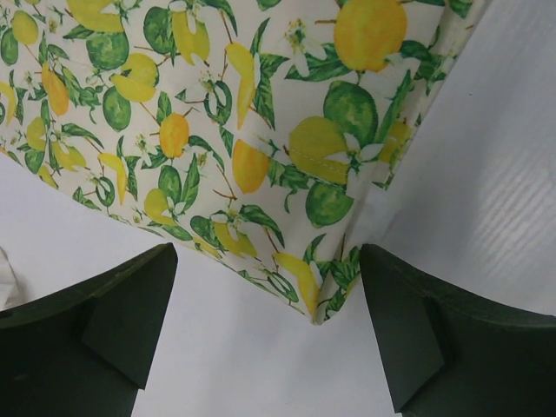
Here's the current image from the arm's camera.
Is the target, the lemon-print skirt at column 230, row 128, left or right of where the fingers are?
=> left
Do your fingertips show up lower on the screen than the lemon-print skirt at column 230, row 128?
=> yes
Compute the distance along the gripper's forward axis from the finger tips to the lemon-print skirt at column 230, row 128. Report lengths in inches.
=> 1.5 in
